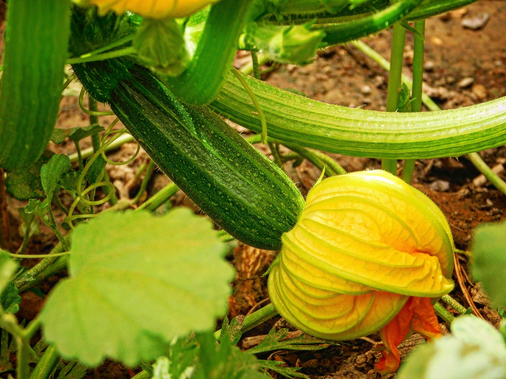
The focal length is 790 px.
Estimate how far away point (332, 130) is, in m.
0.473
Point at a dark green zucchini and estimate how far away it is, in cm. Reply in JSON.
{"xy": [205, 159], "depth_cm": 46.0}
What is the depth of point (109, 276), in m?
0.313
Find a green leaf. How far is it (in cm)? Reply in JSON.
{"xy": [136, 286], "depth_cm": 31.1}
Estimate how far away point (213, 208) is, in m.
0.463
